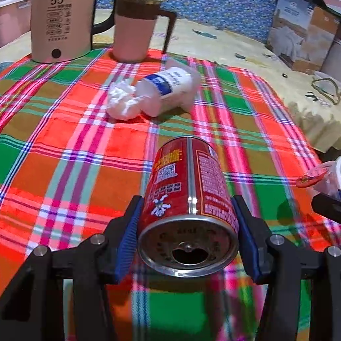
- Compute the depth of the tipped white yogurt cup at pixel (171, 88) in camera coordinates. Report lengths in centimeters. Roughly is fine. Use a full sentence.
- The tipped white yogurt cup at pixel (171, 88) appears at a camera distance of 23 centimeters.
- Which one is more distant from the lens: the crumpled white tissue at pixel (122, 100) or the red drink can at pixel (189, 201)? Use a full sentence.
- Comparing the red drink can at pixel (189, 201) and the crumpled white tissue at pixel (122, 100), the more distant object is the crumpled white tissue.
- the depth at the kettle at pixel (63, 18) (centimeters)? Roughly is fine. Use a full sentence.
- Seen from the camera, the kettle at pixel (63, 18) lies at a depth of 26 centimeters.
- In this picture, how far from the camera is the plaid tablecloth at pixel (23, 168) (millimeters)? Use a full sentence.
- From the viewpoint of this photo, the plaid tablecloth at pixel (23, 168) is 149 millimeters away.
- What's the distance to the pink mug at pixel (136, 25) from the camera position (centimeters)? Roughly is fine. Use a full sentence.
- The pink mug at pixel (136, 25) lies at roughly 32 centimeters from the camera.
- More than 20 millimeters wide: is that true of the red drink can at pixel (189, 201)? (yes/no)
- yes
